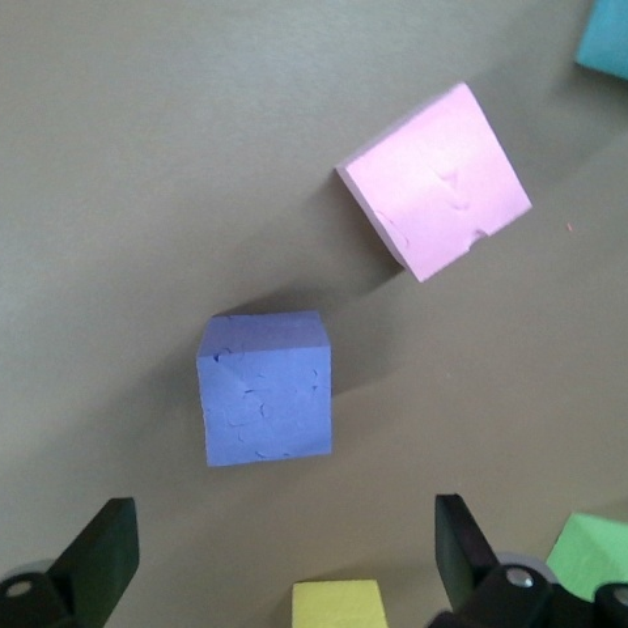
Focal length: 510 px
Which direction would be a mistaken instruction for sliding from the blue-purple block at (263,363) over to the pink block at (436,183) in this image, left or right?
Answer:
Left
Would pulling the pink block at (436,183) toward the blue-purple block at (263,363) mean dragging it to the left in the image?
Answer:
Yes
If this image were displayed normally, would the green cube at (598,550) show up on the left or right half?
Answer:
Right
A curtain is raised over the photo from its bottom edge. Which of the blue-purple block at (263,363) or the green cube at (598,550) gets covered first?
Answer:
The green cube
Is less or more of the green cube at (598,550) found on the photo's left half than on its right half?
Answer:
Less
